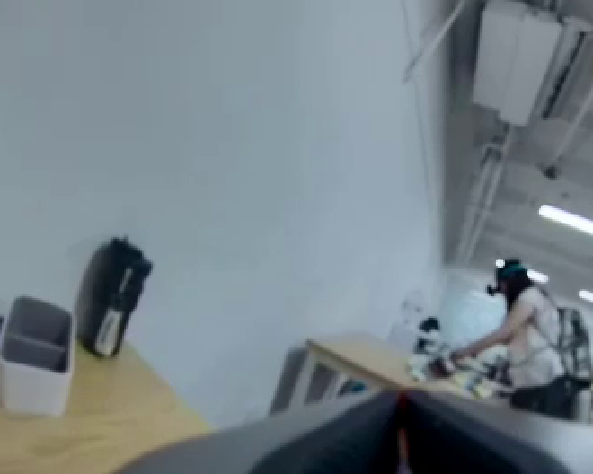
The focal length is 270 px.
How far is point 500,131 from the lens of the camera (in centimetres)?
206.6

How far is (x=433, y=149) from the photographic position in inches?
81.09

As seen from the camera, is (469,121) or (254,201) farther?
(469,121)

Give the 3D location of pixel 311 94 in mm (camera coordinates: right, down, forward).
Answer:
(25, -417, 770)

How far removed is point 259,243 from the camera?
817 mm

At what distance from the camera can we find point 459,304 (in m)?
5.00

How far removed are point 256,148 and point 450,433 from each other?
2.319 feet

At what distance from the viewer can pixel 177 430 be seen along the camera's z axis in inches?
13.99

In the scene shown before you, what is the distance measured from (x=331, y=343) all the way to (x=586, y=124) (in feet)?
10.60

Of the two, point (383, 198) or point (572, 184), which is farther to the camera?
point (572, 184)

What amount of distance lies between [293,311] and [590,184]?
3970 mm

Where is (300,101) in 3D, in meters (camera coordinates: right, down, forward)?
(-0.004, -0.379, 0.747)

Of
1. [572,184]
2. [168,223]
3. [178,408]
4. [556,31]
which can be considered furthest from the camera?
[572,184]

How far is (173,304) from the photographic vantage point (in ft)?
2.08

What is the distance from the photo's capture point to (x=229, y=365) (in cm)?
84.6

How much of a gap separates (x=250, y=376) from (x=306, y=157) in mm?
780

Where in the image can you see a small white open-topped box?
[36,354]

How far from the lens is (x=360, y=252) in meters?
1.46
